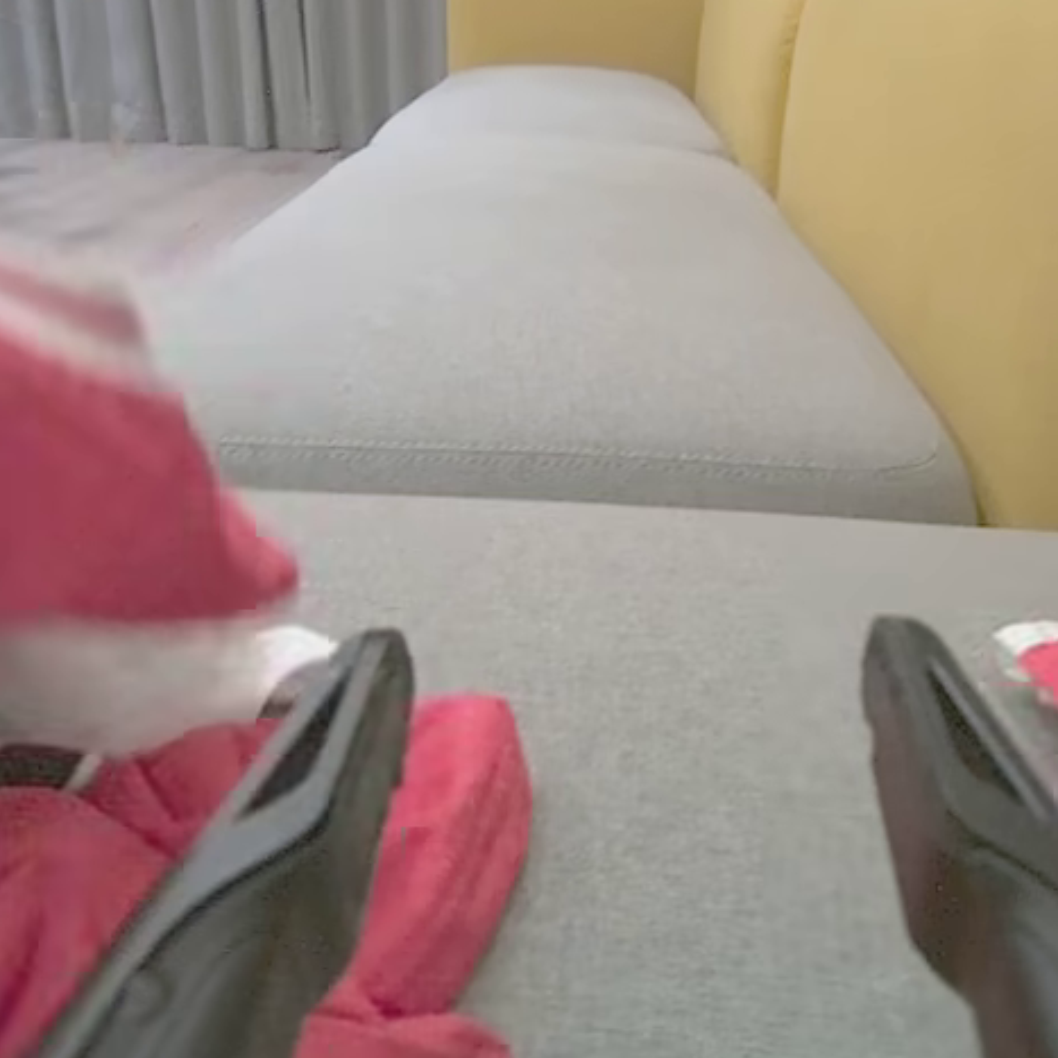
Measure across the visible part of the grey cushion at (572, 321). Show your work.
Real size ≈ 50.5 cm
Opposite edges: (165, 301), (878, 337)
Size in pixels = sqrt((878 - 165)^2 + (337 - 301)^2) = 714 px
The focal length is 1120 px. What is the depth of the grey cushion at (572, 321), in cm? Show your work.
Depth = focal length * real size / size in pixels = 1120 * 50.5 / 714 = 79.2 cm
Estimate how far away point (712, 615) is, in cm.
37.1
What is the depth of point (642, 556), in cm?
41.1
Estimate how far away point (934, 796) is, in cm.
8.8
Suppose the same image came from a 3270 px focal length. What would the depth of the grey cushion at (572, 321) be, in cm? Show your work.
Depth = focal length * real size / size in pixels = 3270 * 50.5 / 714 = 231.3 cm
